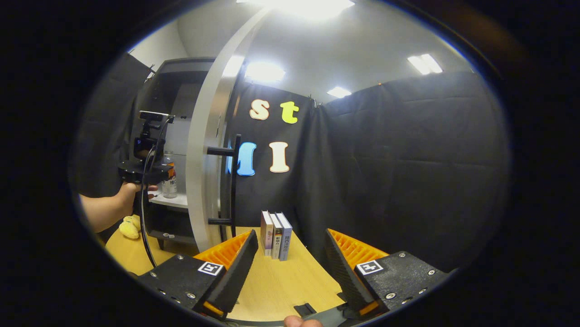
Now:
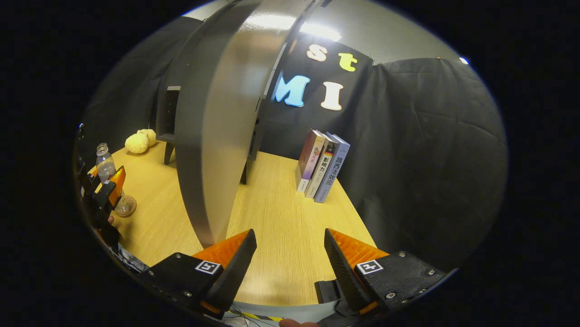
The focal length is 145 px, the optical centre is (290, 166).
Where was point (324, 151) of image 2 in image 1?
[275, 233]
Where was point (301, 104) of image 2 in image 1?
[252, 173]
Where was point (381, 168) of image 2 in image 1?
[333, 214]
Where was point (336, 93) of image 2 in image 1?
[282, 153]
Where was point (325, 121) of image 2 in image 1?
[277, 185]
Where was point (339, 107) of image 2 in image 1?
[286, 168]
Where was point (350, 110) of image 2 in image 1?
[297, 167]
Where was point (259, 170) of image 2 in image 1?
hidden
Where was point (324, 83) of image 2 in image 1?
[270, 145]
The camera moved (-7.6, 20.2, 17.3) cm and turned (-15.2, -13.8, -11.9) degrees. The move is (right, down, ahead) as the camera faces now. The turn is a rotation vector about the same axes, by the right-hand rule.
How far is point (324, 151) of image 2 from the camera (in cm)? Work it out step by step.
Same point in image 1: (275, 233)
Lens distortion: too large to triangulate
Estimated depth ~ 42.8 cm
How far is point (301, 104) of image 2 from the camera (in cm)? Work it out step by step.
Same point in image 1: (252, 173)
Lens distortion: too large to triangulate
Estimated depth ~ 89.3 cm
